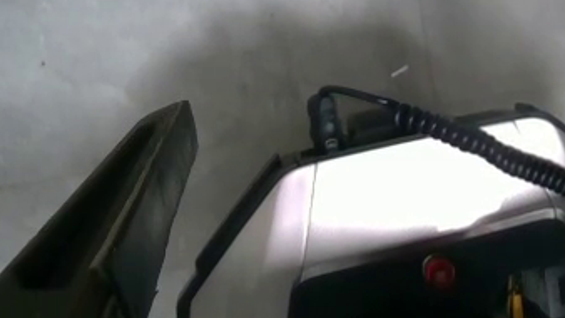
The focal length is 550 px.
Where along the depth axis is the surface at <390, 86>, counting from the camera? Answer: Approx. 681 millimeters.
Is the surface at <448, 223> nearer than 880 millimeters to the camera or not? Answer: Yep.
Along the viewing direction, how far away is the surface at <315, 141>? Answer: Approx. 484 millimeters.
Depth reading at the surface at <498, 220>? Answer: Approx. 462 millimeters.
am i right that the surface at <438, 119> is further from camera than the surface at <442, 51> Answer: Nope.
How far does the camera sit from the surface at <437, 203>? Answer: Approx. 456 millimeters.
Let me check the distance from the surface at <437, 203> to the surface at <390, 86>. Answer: Approx. 260 millimeters.
